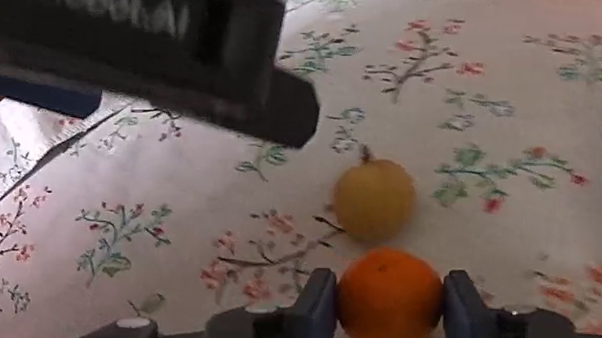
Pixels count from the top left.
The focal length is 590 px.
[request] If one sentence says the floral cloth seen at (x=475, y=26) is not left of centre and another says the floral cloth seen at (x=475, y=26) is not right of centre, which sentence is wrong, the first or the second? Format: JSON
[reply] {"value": "the second"}
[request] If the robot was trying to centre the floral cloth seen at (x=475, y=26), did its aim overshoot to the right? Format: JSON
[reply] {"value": "no"}
